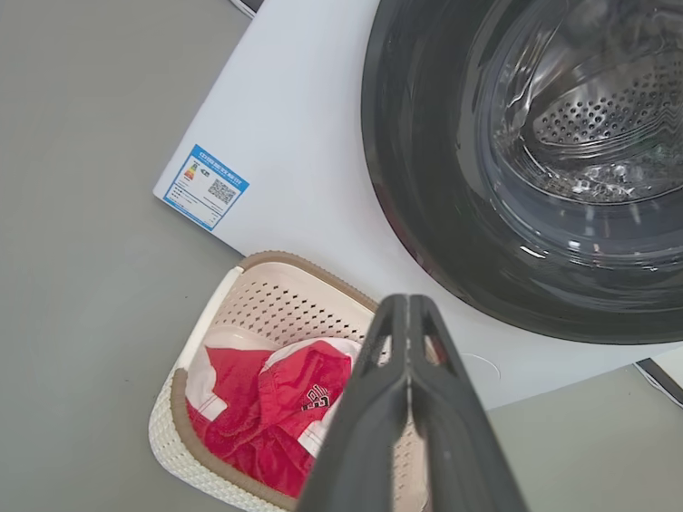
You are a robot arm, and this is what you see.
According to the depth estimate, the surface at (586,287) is 44.1 centimeters from the camera.
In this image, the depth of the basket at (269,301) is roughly 54.2 centimeters.
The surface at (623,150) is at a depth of 39.4 centimeters.
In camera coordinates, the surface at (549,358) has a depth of 58.6 centimeters.
